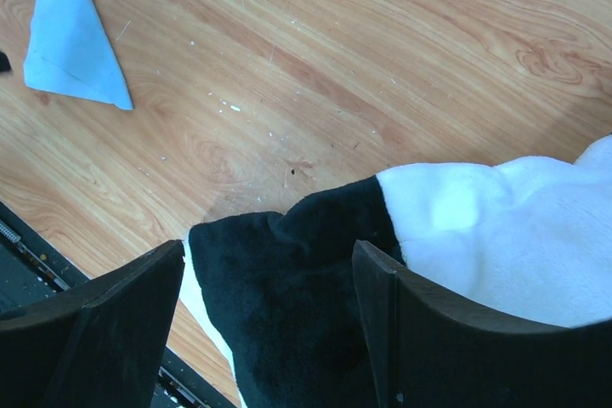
Question: how far in front of the tool tip is the light blue cloth at column 70, row 61, along the approach
a: 241 mm
b: 362 mm
Answer: a

Question: How far must the arm move sideways so the gripper is aligned with the light blue cloth at column 70, row 61?
a: 195 mm to the left
b: 195 mm to the right
Answer: a

